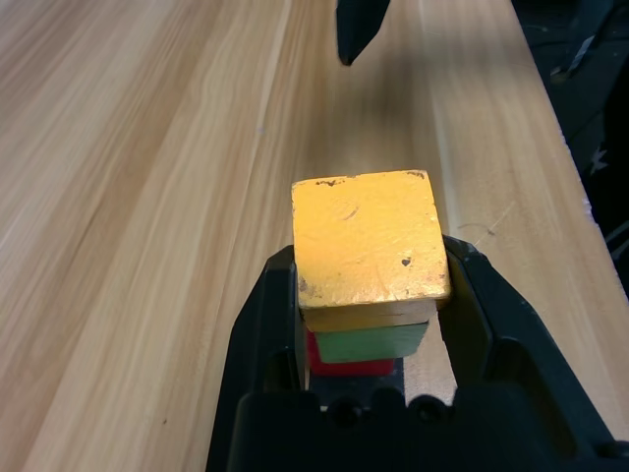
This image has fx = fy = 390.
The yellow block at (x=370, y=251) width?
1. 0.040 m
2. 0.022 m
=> 1
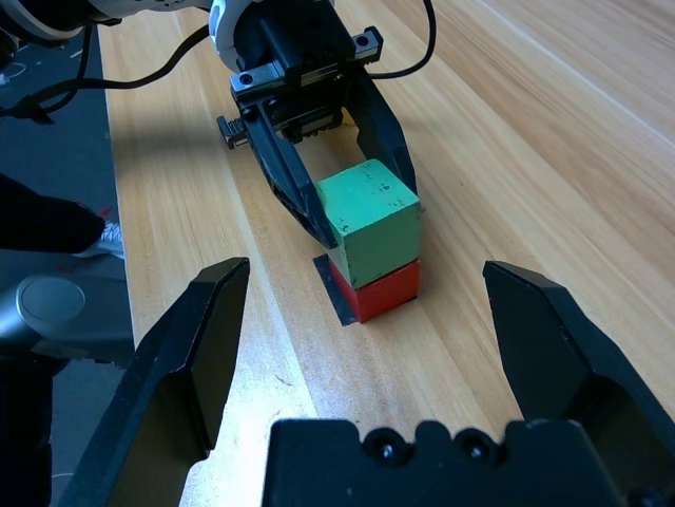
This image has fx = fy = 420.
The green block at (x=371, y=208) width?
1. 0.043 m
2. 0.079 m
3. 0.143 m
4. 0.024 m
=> 1
